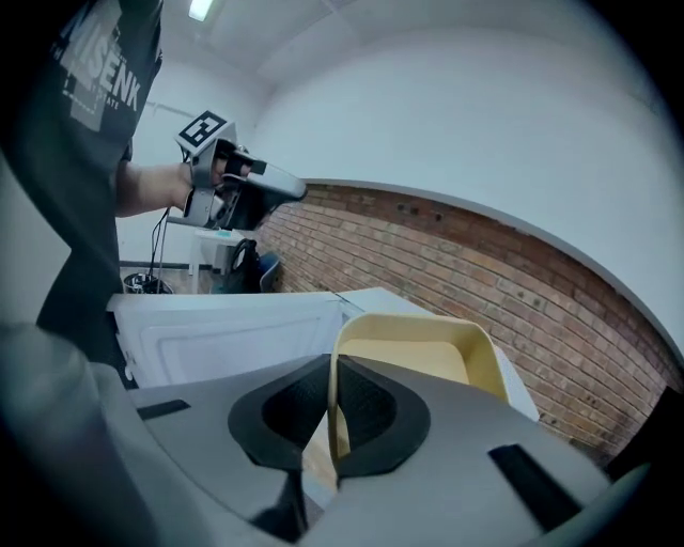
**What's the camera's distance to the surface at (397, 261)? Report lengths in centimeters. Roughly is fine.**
I'd estimate 77 centimeters.

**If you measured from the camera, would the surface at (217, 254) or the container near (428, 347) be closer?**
The container near (428, 347) is the nearer one.

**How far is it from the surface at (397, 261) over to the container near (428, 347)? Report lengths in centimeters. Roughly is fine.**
I'd say 66 centimeters.

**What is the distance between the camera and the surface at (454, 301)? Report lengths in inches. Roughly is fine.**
That's 24 inches.

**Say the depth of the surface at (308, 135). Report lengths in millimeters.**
1011 millimeters from the camera.

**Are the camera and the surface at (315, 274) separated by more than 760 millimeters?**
yes

